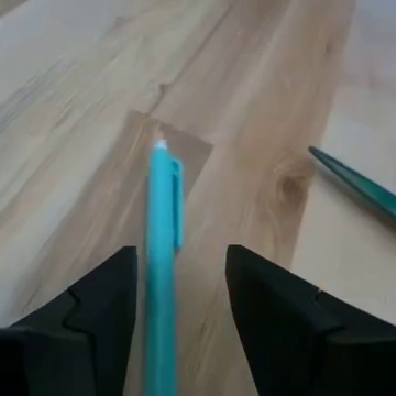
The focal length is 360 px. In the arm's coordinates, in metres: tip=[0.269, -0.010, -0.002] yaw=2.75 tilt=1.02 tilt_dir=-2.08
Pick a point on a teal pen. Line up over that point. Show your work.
Teal pen: at (163, 253)
Going straight down, the gripper lands at: (178, 274)
Error right in the image ~ -0.006 m
Error up in the image ~ 0.006 m
Image right, in the arm's axes = (cos(yaw), sin(yaw)) = (cos(2.75), sin(2.75)) = (-0.924, 0.382)
Image up, in the arm's axes = (-sin(yaw), cos(yaw)) = (-0.382, -0.924)
Move = error right * image right + error up * image up = -0.006 * (-0.924, 0.382) + 0.006 * (-0.382, -0.924) = (0.003, -0.008) m
Target = tip + move = (0.269, -0.010) + (0.003, -0.008) = (0.272, -0.018) m
Distance to move = sqrt(0.003**2 + (-0.008)**2) = 0.009 m
Already lined up (within 0.02 m)? 0.009 < 0.02, so yes
